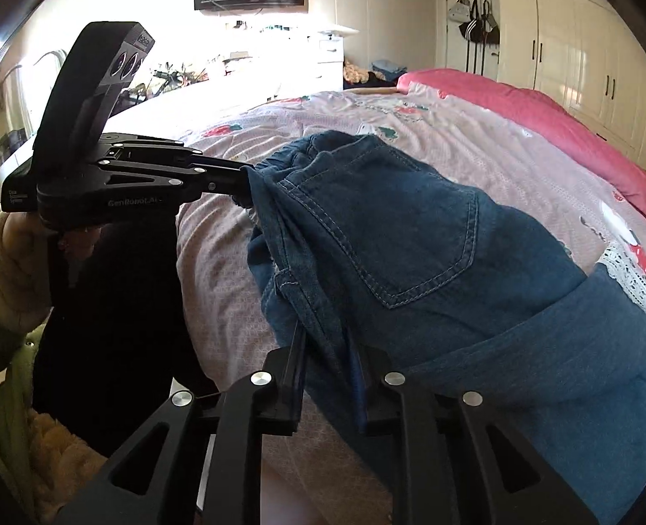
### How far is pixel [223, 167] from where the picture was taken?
I'd say 15.0 cm.

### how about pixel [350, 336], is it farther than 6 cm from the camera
Yes.

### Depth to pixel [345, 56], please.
Maybe 170.6 cm.

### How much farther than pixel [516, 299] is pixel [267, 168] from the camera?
Pixel [267, 168] is farther by 5.0 cm.

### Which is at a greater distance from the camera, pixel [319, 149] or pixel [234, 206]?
It's pixel [234, 206].

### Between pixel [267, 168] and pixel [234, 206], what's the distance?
Around 9.8 cm.

